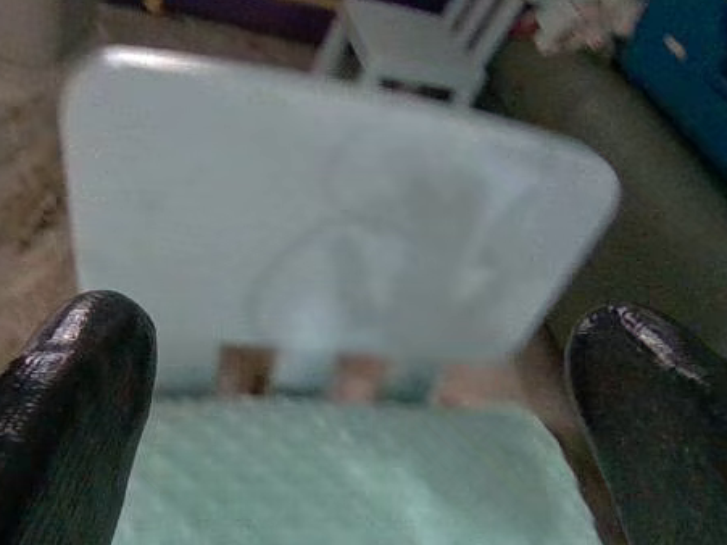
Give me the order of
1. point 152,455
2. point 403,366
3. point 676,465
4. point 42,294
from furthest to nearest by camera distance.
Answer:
1. point 42,294
2. point 403,366
3. point 152,455
4. point 676,465

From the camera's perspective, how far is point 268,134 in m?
0.38

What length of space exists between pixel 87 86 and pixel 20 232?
2.697 ft

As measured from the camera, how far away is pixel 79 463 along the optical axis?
70mm

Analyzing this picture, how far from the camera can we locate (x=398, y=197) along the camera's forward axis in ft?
1.40

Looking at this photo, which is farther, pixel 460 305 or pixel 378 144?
pixel 460 305

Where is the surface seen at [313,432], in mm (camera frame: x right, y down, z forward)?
(-34, 108, 436)

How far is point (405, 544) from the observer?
39.1cm

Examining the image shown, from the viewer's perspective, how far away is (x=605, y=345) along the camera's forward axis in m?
0.10

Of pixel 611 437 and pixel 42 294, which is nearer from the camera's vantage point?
pixel 611 437

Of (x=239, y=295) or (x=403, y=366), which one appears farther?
(x=403, y=366)

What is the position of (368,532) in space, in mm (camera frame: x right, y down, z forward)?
(3, 155, 387)

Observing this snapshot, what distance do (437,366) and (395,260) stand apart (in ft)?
0.38

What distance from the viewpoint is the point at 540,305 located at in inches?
20.11

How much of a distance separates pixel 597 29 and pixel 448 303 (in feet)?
3.24

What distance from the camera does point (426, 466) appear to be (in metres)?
0.44

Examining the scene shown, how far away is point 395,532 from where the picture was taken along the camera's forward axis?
0.39 meters

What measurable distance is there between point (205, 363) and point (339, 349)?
0.327ft

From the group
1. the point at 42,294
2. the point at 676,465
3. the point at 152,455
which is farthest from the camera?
the point at 42,294

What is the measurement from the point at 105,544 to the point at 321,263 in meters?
0.36

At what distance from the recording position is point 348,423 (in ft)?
1.49

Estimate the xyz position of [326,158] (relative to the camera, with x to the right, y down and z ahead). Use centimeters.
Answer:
(-2.3, -6.8, 39.9)

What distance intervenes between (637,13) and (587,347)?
1.29 m
